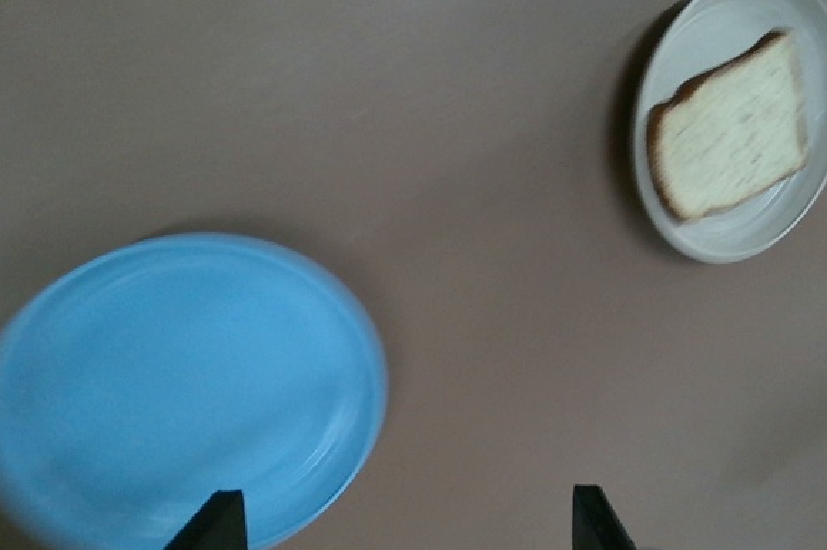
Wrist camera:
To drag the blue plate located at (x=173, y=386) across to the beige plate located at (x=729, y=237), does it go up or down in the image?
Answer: up
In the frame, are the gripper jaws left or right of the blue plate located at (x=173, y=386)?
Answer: right
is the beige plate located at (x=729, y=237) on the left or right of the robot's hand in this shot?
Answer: right
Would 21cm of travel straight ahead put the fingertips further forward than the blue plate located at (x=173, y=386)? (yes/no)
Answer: yes
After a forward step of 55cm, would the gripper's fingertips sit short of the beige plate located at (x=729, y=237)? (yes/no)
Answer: no
